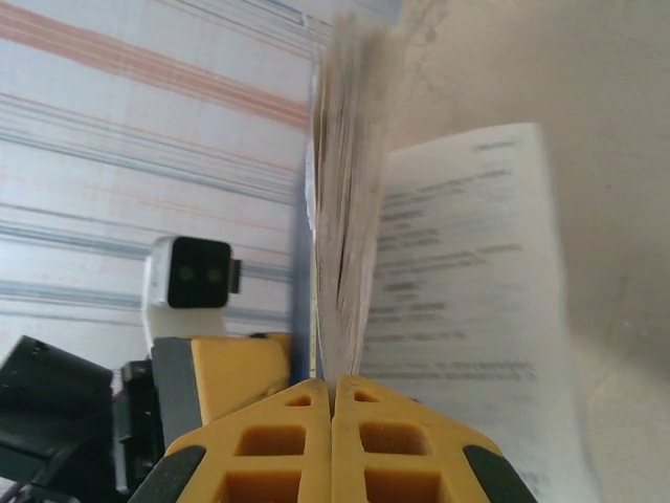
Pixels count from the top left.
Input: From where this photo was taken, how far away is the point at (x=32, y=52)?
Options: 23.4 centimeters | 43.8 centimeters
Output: 43.8 centimeters
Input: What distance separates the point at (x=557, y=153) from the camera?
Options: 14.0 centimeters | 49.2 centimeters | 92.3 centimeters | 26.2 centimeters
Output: 26.2 centimeters
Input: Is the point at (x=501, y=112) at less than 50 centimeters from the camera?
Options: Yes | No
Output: Yes
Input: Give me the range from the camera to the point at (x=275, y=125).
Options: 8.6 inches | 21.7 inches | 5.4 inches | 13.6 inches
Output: 21.7 inches
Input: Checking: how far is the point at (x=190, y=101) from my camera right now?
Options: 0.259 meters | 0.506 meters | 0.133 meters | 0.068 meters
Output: 0.506 meters
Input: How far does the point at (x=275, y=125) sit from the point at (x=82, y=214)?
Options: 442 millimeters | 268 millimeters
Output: 268 millimeters
